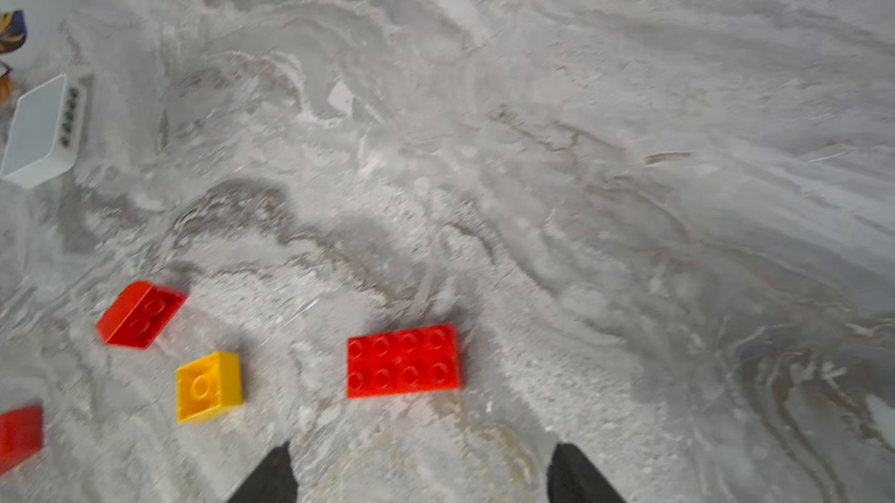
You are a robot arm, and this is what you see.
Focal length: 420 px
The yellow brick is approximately 4 centimeters in width.
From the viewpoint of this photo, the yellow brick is 26 centimeters away.
